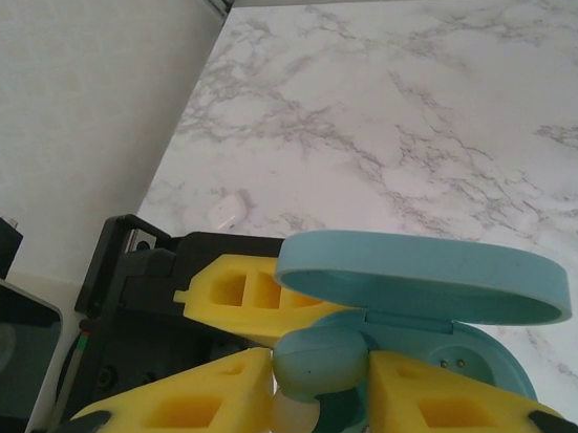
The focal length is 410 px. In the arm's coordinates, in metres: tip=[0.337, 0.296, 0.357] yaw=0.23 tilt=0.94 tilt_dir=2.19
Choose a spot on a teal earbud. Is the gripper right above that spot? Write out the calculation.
Teal earbud: at (320, 358)
Spot straight below the gripper: (324, 363)
Error right in the picture: about 0.000 m
Error up in the picture: about 0.002 m
Picture right, in the arm's axes = (cos(yaw), sin(yaw)) = (cos(0.23), sin(0.23)) = (0.974, 0.228)
Picture up, in the arm's axes = (-sin(yaw), cos(yaw)) = (-0.228, 0.974)
Move = error right * picture right + error up * picture up = 0.000 * (0.974, 0.228) + 0.002 * (-0.228, 0.974) = (0.000, 0.002) m
New position = tip + move = (0.337, 0.296) + (0.000, 0.002) = (0.337, 0.298) m
Length of the move = sqrt(0.000^2 + 0.002^2) = 0.002 m
Lined up (within 0.02 m)? 0.002 < 0.02, so yes
